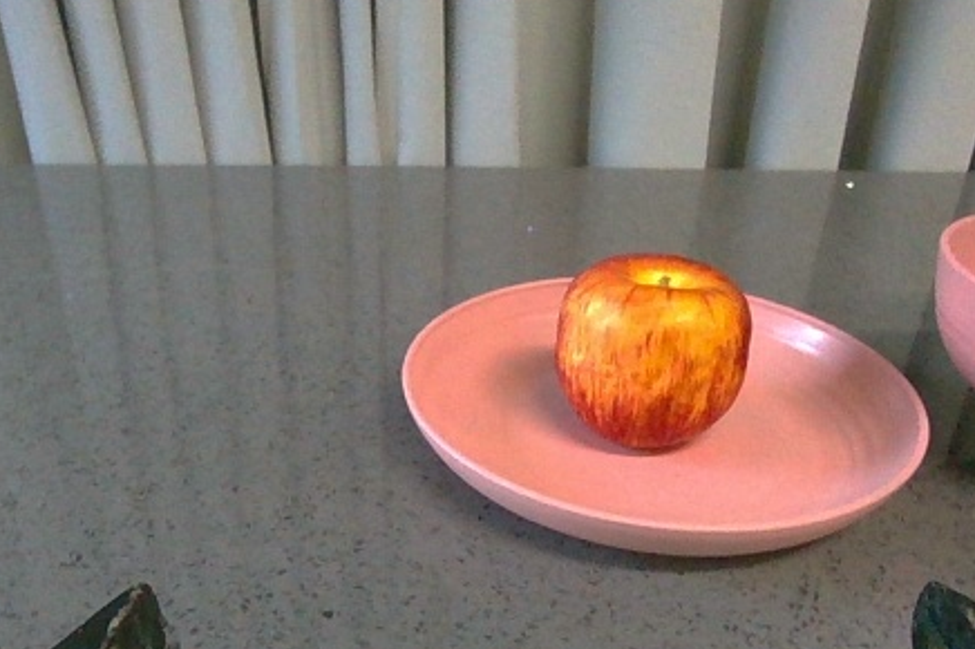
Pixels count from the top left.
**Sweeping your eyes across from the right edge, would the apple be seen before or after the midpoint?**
before

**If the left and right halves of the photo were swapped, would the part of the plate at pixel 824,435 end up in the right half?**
no

